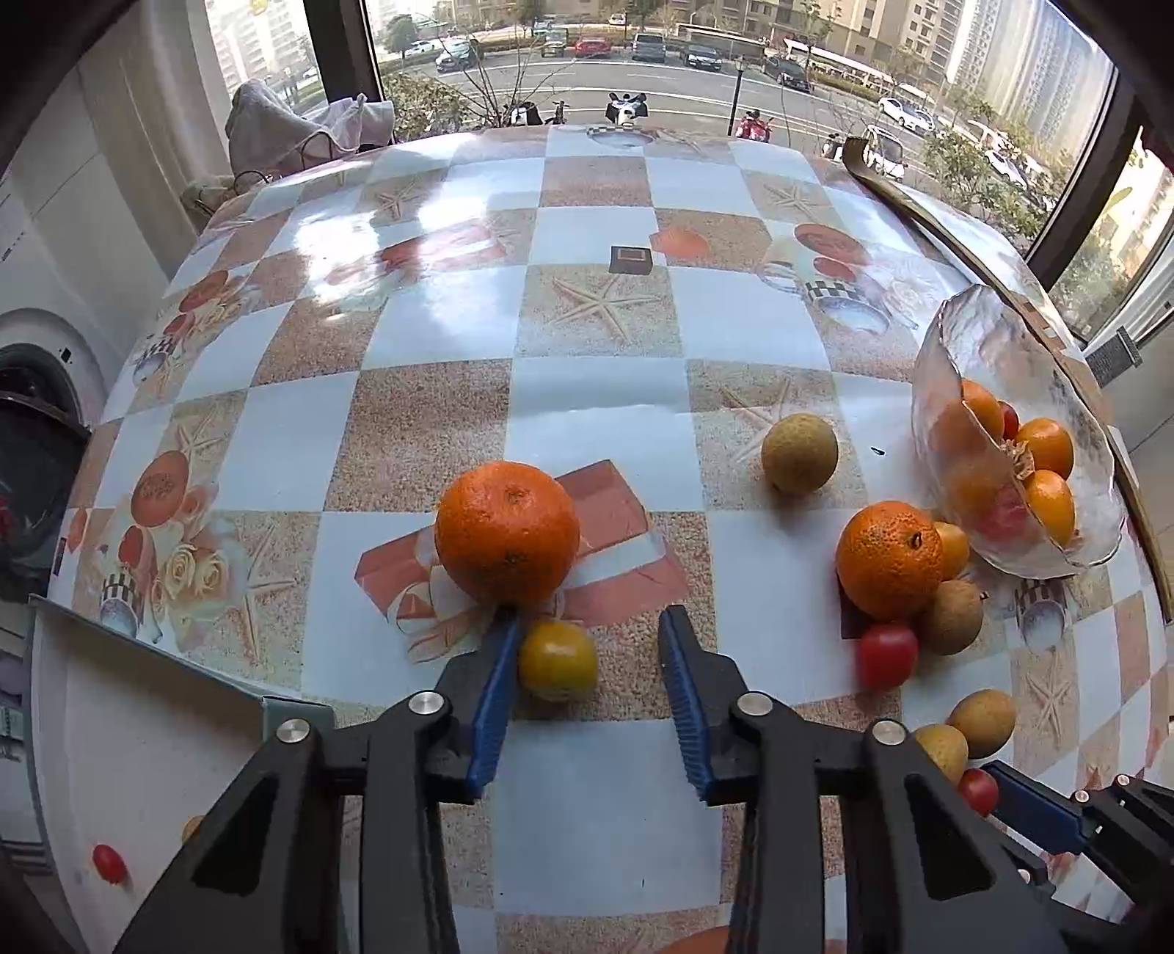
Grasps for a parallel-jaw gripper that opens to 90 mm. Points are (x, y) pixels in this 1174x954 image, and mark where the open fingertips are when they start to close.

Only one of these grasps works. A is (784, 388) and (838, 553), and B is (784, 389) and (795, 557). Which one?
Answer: B

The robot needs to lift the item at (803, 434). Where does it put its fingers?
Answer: [[784, 401], [796, 539]]

